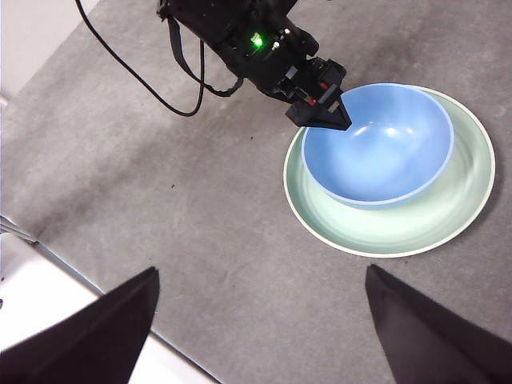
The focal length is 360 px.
Looking down the gripper's axis, how far ahead of the tips is the bowl @ <376, 144> in meters? Number only.
0.286
How much approach distance remains between the fingertips and the plate @ <400, 228> in meters? Number only.
0.204
how much to nudge the hand left or right for the bowl @ <376, 144>
In meters, please. Number only. Count left as positive.
-0.125
How far sideways must you move the gripper to be aligned with the plate @ <400, 228> in meters? Number only. Use signs: + is left.
-0.131
